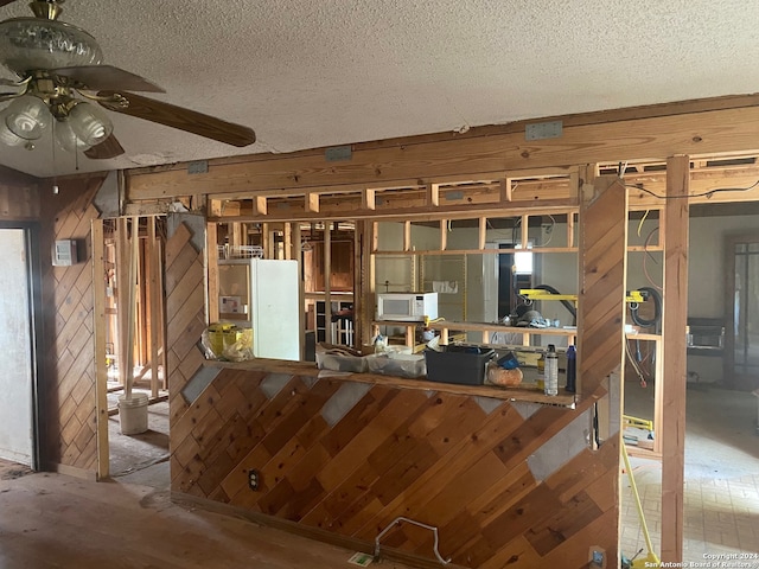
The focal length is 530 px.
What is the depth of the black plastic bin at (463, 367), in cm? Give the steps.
Edges: (424, 352), (493, 357)
True span ≈ 39.2 cm
Span in the image = sqrt((493 - 424)^2 + (357 - 352)^2) = 69 px
Depth = focal length * true span / span in the image = 530 * 39.2 / 69 = 301.1 cm
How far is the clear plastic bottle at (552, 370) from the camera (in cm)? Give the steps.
Edges: (551, 344), (551, 396)
True span ≈ 26.6 cm
Span in the image = 396 - 344 = 52 px
Depth = focal length * true span / span in the image = 530 * 26.6 / 52 = 271.1 cm
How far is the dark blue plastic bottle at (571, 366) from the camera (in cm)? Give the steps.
Edges: (571, 344), (570, 393)
True span ≈ 25.5 cm
Span in the image = sqrt((571 - 570)^2 + (393 - 344)^2) = 49 px
Depth = focal length * true span / span in the image = 530 * 25.5 / 49 = 275.8 cm
